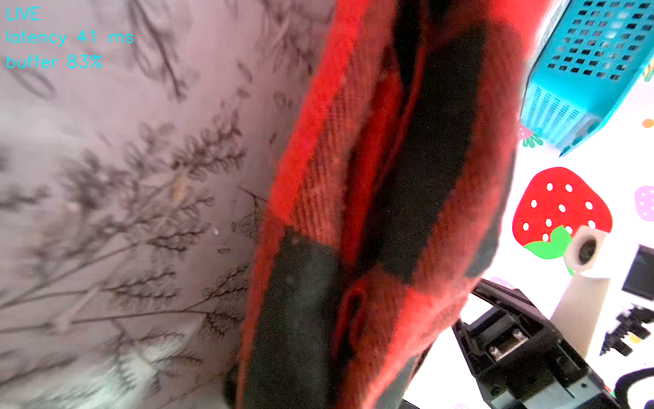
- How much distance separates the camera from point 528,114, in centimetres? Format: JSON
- {"result_cm": 54.4}
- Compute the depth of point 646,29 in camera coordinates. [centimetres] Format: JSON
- {"result_cm": 34.1}
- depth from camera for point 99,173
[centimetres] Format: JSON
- {"result_cm": 4.8}
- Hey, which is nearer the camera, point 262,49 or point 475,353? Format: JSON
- {"result": "point 262,49"}
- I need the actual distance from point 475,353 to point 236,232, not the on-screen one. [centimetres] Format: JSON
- {"result_cm": 21.4}
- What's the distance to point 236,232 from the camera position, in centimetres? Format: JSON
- {"result_cm": 8.5}
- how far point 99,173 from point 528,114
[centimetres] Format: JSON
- {"result_cm": 65.3}
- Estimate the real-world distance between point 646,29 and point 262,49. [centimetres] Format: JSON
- {"result_cm": 48.3}
